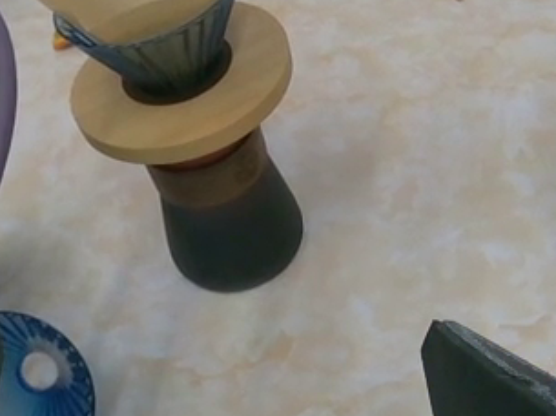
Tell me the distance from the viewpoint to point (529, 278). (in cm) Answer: 42.1
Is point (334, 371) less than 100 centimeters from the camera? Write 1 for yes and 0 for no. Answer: 1
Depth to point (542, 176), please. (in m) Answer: 0.469
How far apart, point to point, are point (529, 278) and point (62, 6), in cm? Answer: 29.3
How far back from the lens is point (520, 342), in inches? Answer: 15.6
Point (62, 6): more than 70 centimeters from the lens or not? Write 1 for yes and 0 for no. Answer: 0
